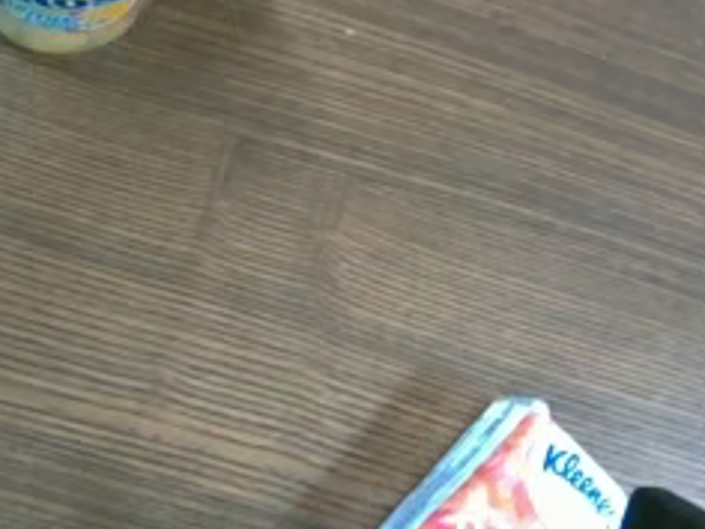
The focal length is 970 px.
From the lens, the point at <28, 127> is about 10.5 inches away.
The z-distance from the camera to the point at <34, 159> is 10.5 inches.
Along the camera's viewing axis, the point at <7, 249> is 10.3 inches out.
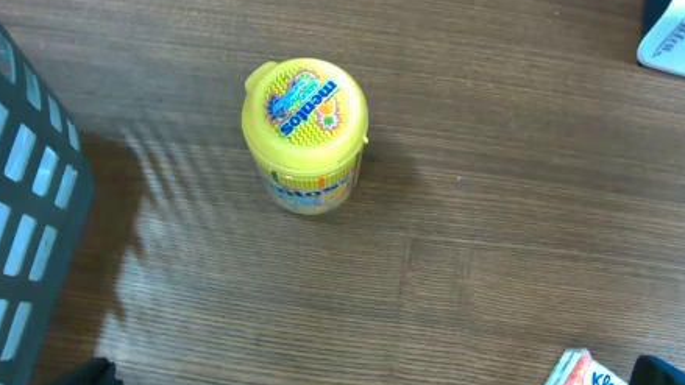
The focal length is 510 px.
From the lens, the point at <52, 56> is about 13.1 inches away.
The z-distance from the camera to the point at <170, 114> is 12.8 inches.
Along the camera's viewing axis, the point at <83, 243> is 11.8 inches out.
